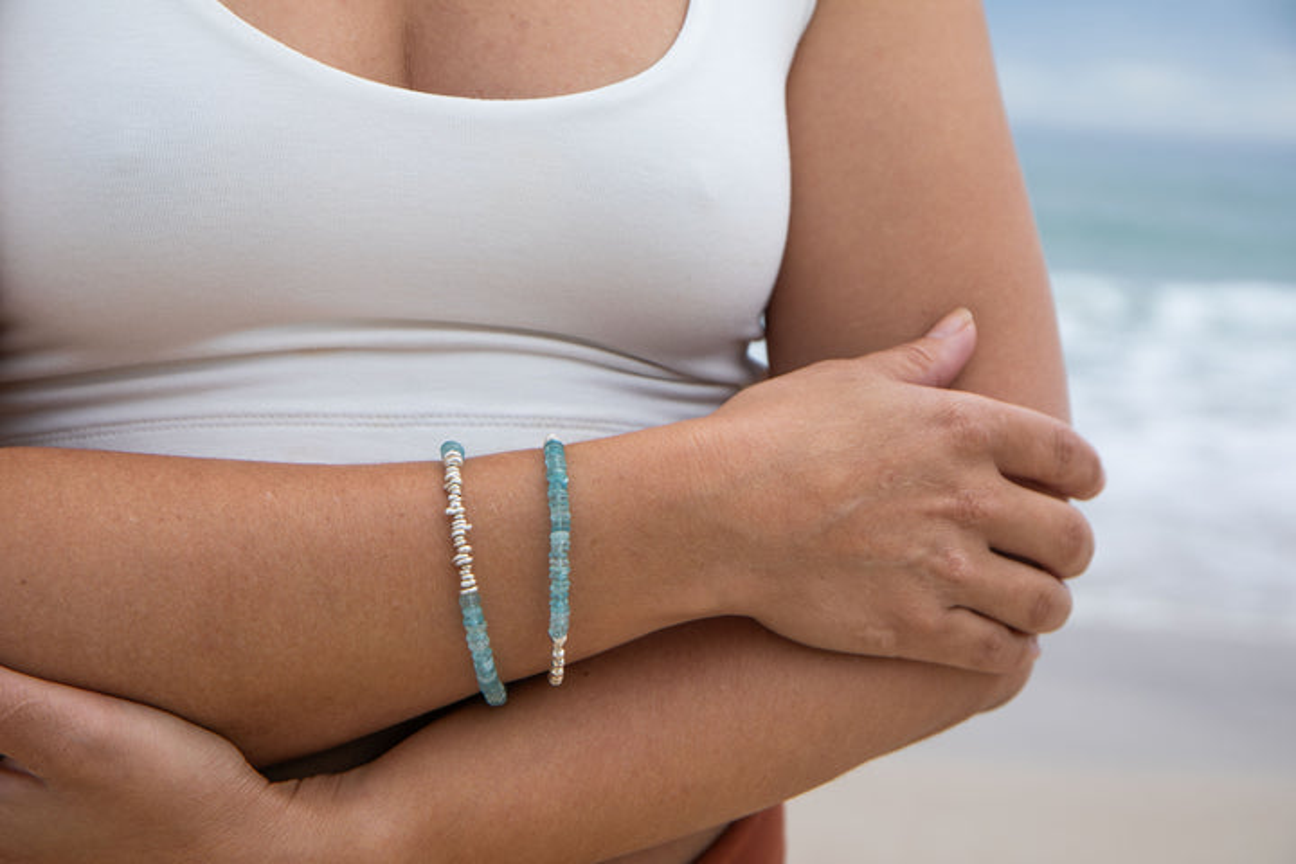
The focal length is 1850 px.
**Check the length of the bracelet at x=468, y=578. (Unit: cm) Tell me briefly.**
It's about 6.6 cm long.

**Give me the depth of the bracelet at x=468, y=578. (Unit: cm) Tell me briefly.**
I'd say 45.4 cm.

